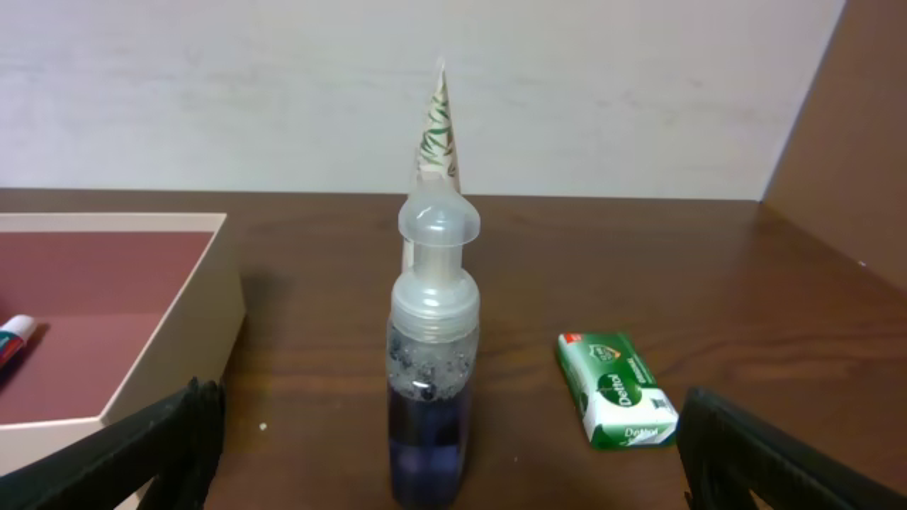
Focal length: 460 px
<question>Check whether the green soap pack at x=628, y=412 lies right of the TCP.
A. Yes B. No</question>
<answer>A</answer>
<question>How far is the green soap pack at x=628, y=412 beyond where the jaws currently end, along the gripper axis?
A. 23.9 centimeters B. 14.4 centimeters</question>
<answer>B</answer>
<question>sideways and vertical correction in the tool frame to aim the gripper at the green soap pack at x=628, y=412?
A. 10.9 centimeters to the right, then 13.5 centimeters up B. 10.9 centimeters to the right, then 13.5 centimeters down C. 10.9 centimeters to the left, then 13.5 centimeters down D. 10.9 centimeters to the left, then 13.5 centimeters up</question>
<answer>B</answer>
